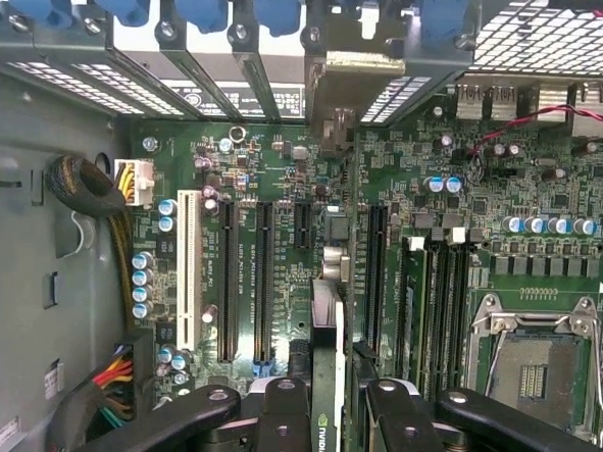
### Depth reading at the spot at (432, 327)? Roughly is fine.
0.23 m.

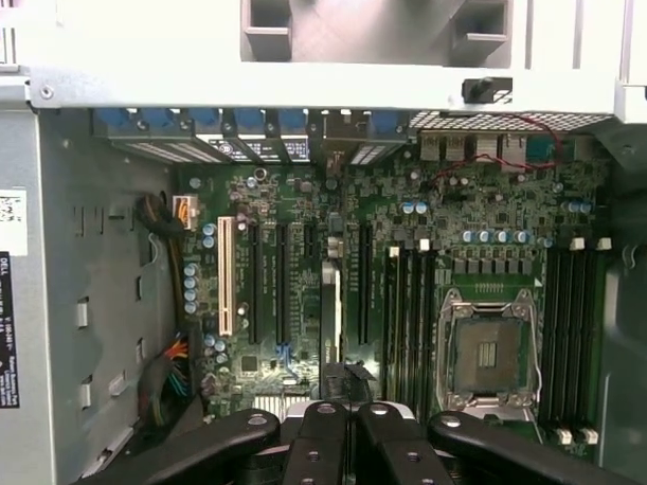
### Depth reading at the spot at (167, 343)? Roughly is fine.
0.30 m.

